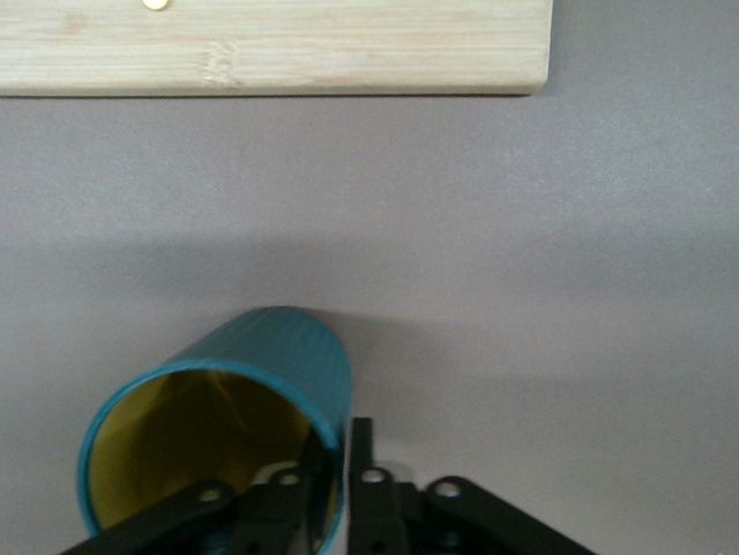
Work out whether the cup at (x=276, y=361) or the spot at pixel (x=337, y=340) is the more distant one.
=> spot at pixel (x=337, y=340)
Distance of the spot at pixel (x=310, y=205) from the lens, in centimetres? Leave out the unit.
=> 21.0
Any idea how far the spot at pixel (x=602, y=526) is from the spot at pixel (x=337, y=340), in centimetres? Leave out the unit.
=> 16.5
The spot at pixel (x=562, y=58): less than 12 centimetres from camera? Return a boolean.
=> False
